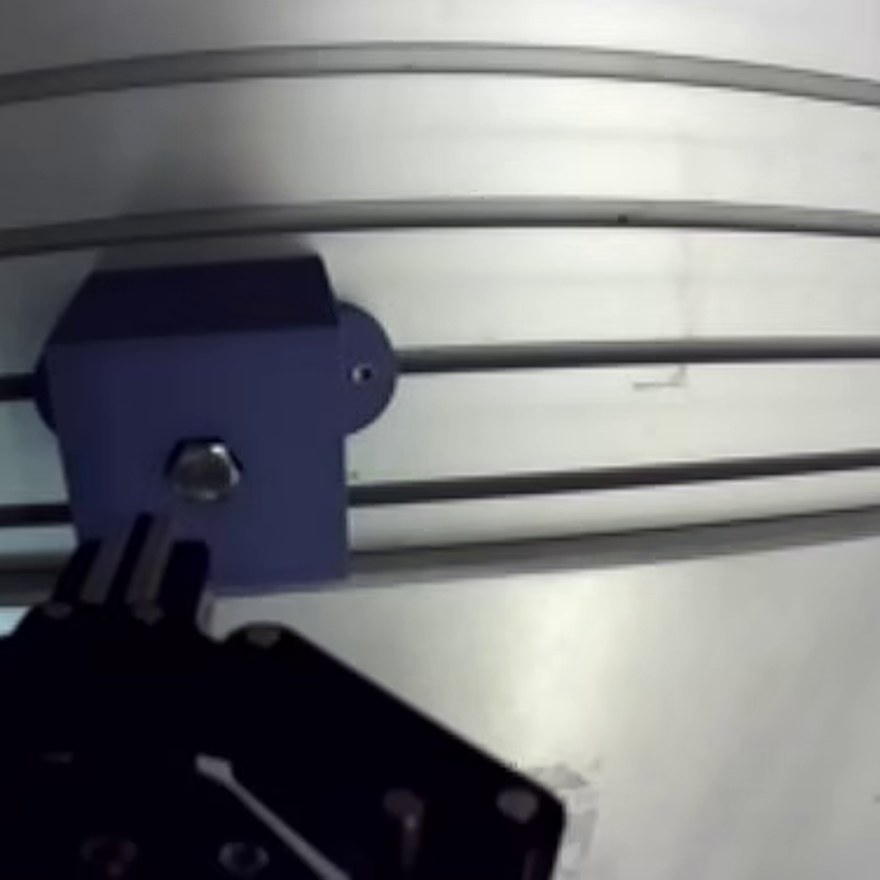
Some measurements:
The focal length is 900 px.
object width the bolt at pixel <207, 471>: 0.018 m.
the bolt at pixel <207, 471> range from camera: 0.231 m.
